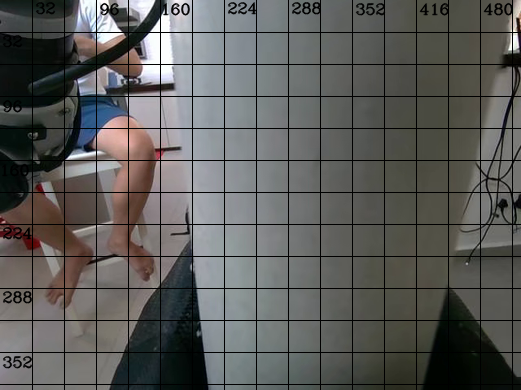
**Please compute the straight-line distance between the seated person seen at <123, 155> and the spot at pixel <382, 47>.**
0.945 metres

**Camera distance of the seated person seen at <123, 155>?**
0.901 metres

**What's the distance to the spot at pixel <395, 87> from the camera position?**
0.046 metres

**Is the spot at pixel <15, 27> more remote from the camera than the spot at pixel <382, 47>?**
yes

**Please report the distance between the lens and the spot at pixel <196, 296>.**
0.065 metres

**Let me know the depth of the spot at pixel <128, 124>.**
0.921 metres

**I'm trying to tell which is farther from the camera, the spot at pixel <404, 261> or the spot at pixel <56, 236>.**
the spot at pixel <56, 236>

